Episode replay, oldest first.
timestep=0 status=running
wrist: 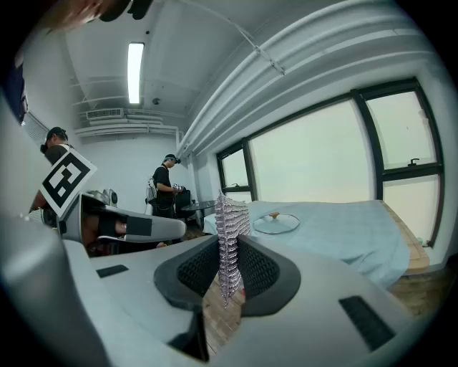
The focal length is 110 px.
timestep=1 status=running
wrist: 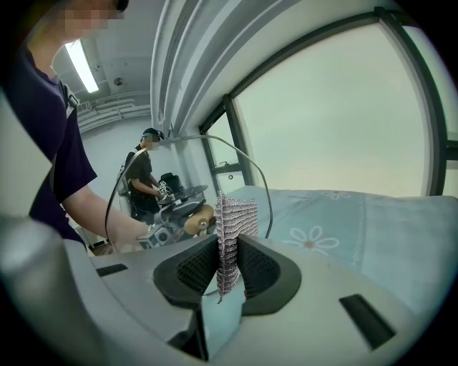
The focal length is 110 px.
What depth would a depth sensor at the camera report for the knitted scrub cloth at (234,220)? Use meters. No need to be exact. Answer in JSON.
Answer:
{"value_m": 0.1}
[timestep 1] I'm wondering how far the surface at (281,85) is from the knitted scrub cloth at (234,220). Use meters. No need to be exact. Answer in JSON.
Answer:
{"value_m": 1.1}
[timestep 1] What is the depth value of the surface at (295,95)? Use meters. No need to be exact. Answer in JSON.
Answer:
{"value_m": 0.6}
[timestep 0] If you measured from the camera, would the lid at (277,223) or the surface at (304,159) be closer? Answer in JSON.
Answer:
{"value": "lid at (277,223)"}
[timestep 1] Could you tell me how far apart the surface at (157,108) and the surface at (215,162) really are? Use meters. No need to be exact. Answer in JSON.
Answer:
{"value_m": 1.3}
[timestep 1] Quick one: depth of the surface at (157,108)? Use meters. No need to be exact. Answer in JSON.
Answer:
{"value_m": 1.2}
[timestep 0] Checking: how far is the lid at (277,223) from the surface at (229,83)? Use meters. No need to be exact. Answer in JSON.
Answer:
{"value_m": 1.3}
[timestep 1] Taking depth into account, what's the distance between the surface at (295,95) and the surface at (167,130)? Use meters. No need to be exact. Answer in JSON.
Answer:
{"value_m": 2.4}
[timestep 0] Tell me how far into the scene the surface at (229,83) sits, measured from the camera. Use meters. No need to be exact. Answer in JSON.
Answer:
{"value_m": 0.9}
